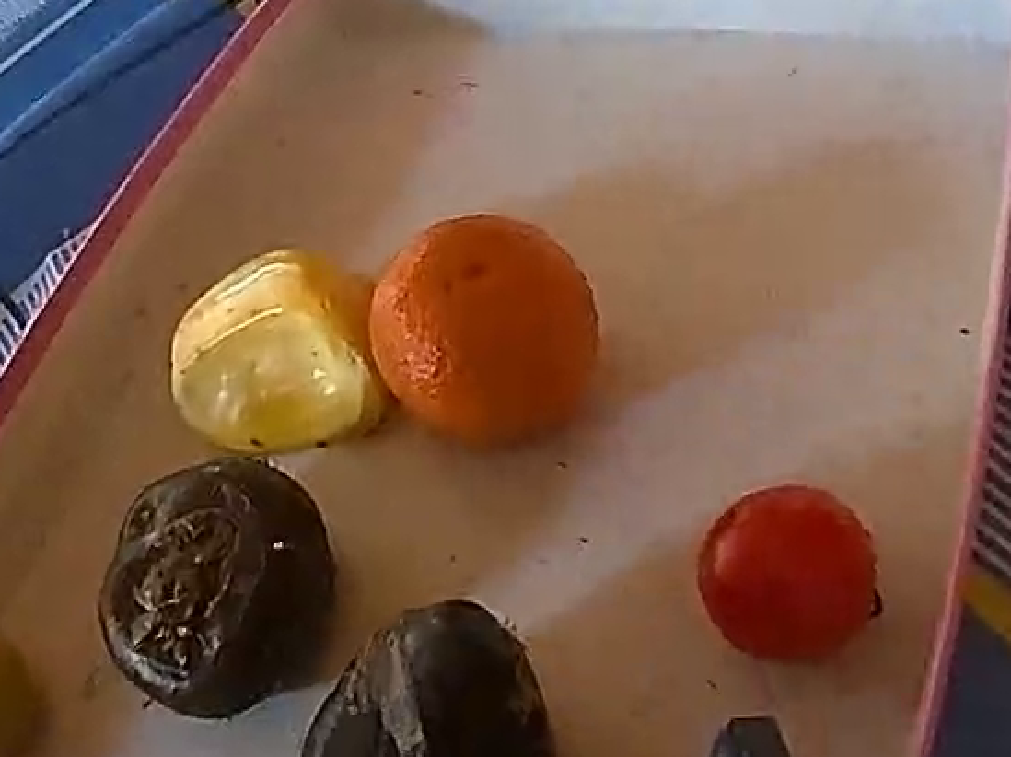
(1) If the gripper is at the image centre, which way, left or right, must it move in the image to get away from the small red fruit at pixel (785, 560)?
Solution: left
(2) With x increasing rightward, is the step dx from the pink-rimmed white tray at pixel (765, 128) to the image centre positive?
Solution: no
